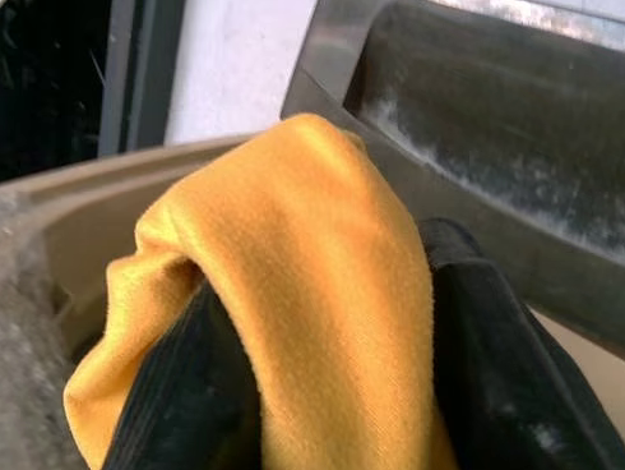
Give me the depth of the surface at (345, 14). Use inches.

That's 15.0 inches.

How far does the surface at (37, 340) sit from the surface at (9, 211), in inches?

Best guess: 2.4 inches.

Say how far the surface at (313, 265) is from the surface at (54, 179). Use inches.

It comes to 9.6 inches.

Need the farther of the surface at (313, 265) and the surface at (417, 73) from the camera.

The surface at (417, 73) sits farther back.

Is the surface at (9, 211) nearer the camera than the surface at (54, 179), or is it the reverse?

Looks like the surface at (9, 211).

